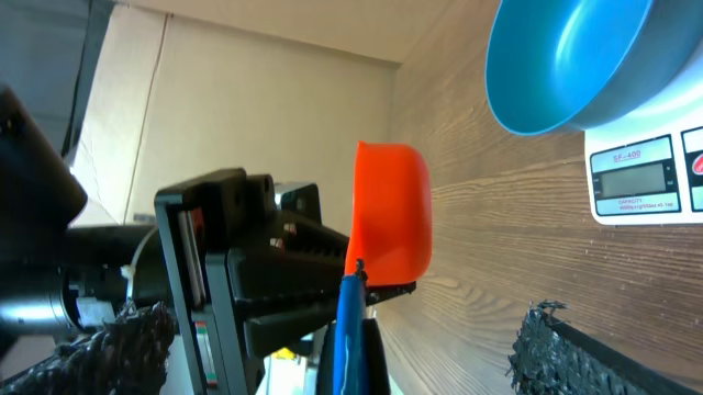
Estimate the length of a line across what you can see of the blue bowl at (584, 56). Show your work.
True size ≈ 14.9 cm
Edges: (486, 67), (680, 67)
Apparent size = 680 - 486 = 194 px
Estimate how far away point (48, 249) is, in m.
0.165
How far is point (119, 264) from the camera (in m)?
0.159
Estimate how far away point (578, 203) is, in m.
0.350
